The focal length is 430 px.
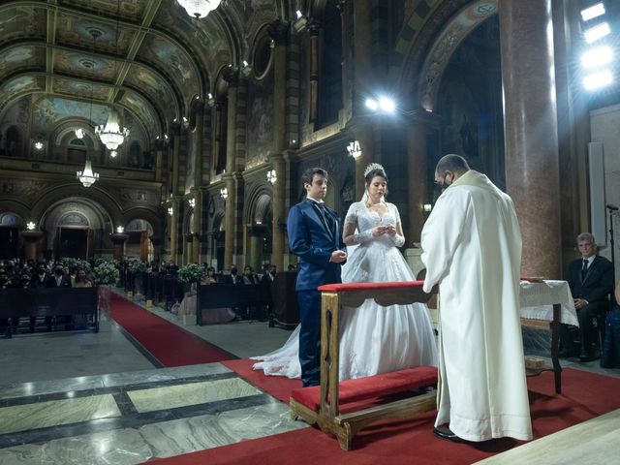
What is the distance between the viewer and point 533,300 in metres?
3.49

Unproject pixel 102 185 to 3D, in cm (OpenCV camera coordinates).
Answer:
(-1304, -295, 2673)

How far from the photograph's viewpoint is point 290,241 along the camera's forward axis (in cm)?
345

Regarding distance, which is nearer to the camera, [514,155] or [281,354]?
[281,354]

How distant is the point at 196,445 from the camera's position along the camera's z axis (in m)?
2.70

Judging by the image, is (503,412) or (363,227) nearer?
(503,412)

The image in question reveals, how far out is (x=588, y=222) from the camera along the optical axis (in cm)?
610

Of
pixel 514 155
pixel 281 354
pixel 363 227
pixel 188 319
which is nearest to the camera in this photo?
pixel 363 227

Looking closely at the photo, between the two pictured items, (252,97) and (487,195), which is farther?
(252,97)

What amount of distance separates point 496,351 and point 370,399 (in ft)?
3.93

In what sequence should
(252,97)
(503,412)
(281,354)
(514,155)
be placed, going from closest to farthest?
(503,412), (281,354), (514,155), (252,97)

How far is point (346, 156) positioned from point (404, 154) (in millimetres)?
2256

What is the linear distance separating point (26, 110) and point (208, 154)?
13386 mm

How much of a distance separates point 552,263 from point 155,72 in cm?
2434

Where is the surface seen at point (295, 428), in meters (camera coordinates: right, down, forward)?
(-0.10, 1.35, 2.93)

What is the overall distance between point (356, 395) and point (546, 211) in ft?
12.8

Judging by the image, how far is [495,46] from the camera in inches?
560

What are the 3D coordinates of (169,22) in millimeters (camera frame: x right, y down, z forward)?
(-6790, -10104, 20516)

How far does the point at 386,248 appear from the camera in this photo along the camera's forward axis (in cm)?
378

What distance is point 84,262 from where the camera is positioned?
13445mm

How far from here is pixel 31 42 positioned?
20.8 m

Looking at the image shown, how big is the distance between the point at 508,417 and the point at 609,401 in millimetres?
1622

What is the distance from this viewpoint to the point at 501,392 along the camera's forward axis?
249 cm
